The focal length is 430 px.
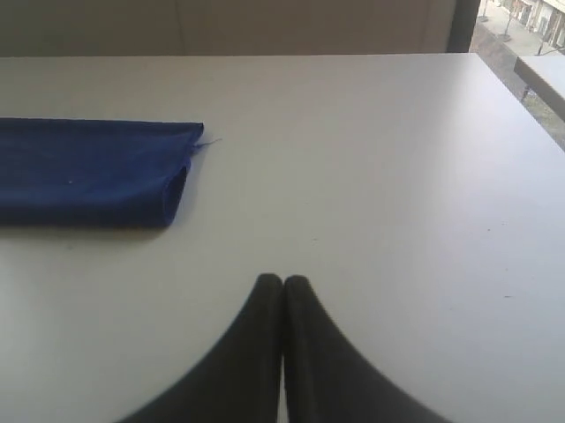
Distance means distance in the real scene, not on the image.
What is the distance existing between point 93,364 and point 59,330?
0.040 metres

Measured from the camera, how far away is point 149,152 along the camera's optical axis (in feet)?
1.444

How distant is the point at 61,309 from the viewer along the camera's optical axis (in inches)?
11.82

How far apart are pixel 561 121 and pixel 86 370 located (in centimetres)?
62.3

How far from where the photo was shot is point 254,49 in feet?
2.924

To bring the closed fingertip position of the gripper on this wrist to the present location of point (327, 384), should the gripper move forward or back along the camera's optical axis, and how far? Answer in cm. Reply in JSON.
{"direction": "back", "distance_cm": 5.1}

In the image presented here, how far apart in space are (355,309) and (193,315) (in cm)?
10.8

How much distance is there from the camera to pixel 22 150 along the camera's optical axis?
452 millimetres

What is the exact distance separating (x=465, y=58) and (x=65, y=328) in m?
0.623

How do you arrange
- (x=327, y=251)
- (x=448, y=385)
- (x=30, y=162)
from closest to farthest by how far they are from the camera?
(x=448, y=385)
(x=327, y=251)
(x=30, y=162)

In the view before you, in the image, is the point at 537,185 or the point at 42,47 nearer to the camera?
the point at 537,185

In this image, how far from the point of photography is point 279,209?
0.381 metres

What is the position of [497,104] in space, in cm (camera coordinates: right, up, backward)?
(26.2, 10.8, -53.2)

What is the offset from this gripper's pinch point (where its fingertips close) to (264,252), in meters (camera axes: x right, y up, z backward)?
(-0.015, -0.012, -0.218)

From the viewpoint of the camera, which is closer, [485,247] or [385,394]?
[385,394]

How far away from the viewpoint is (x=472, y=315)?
0.289 metres

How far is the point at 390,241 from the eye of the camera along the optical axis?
1.132 ft

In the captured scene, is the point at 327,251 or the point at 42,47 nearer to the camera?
the point at 327,251

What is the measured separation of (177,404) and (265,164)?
15.00 inches

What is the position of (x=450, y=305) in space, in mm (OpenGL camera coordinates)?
(114, -75, -295)

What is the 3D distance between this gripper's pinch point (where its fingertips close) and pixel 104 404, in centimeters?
18.3

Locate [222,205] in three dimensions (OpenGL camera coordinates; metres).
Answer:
(-0.052, -0.011, -0.386)

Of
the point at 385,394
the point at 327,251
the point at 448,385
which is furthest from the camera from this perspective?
the point at 327,251

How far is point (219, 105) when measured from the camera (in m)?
0.548

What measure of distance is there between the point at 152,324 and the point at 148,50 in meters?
0.722

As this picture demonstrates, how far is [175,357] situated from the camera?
26.9 centimetres

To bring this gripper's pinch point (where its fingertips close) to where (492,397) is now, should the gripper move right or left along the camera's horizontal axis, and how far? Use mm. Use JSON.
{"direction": "right", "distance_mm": 116}
